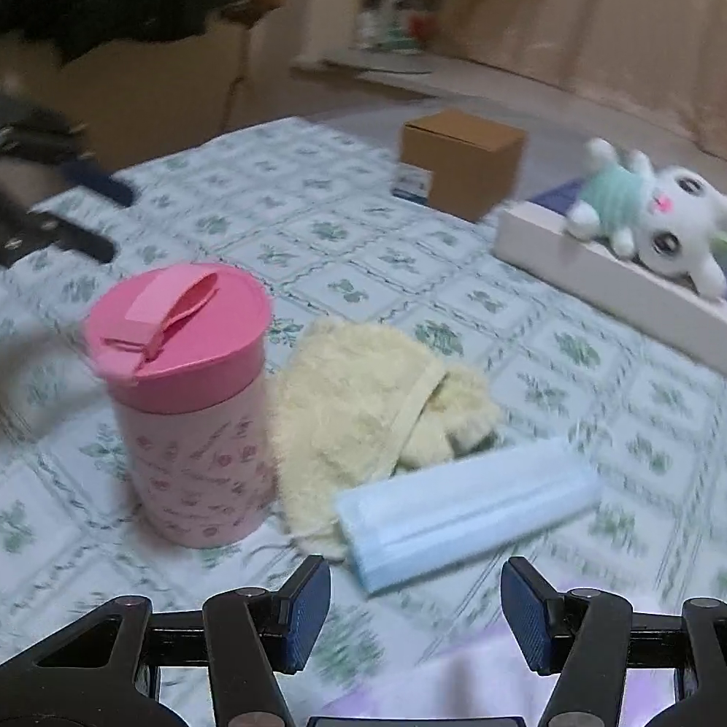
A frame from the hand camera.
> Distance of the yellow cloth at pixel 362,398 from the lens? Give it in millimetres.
around 333 millimetres
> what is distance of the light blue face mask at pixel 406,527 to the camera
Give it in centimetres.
around 29.4 centimetres
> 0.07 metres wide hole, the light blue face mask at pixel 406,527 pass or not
yes
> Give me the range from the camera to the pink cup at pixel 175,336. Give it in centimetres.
around 21.3 centimetres
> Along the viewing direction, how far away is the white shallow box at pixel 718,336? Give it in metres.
around 0.482 metres
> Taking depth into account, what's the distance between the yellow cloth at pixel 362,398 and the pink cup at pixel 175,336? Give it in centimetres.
around 13.9 centimetres
